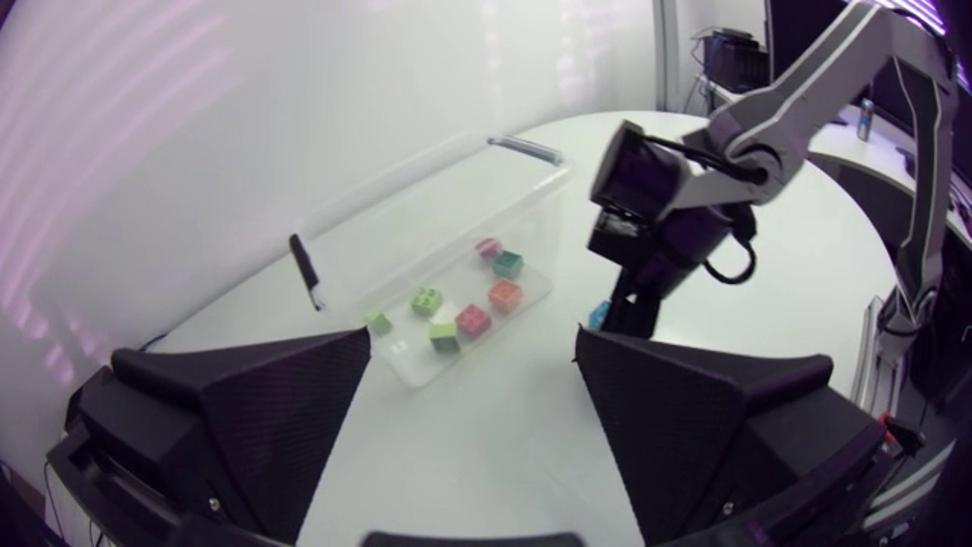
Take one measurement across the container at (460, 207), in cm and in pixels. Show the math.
Actual size: about 23.5 cm
Opposite edges: (404, 163), (498, 330)
Size in the image = sqrt((498 - 404)^2 + (330 - 163)^2) = 192 px
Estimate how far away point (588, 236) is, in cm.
51.1
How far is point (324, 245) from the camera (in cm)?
38.2
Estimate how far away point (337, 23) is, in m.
0.515
